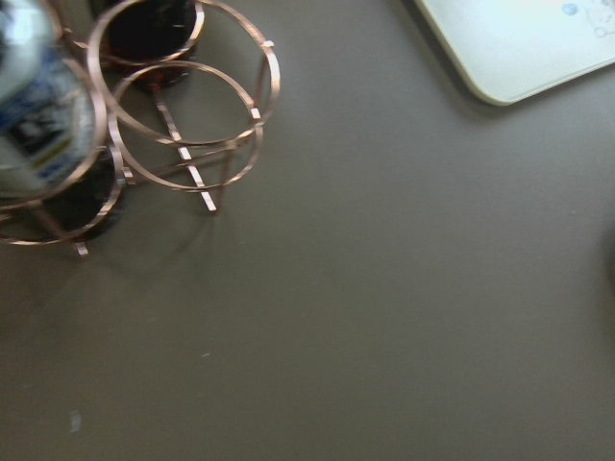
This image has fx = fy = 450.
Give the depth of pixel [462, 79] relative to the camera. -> 0.416 m
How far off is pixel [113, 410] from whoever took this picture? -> 0.272 m
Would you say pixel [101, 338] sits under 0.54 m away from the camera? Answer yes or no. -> yes
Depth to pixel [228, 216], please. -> 0.324 m
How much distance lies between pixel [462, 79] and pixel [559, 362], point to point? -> 0.261 m
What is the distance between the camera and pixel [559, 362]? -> 0.358 m
